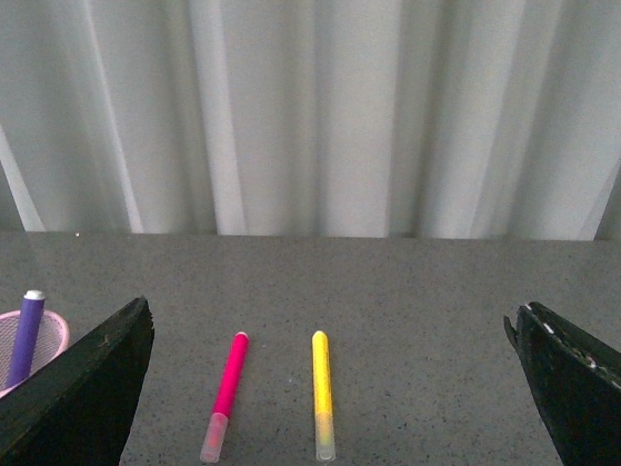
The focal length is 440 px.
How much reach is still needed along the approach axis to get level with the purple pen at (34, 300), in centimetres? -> Roughly 19.6 centimetres.
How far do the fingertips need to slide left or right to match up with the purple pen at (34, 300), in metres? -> 0.215 metres left, more or less.
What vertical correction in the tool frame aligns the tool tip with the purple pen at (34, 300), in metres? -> Go 0.168 metres down.
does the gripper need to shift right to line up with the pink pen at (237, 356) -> No.
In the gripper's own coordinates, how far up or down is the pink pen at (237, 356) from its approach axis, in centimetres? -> It's 26.9 centimetres down in the gripper's frame.
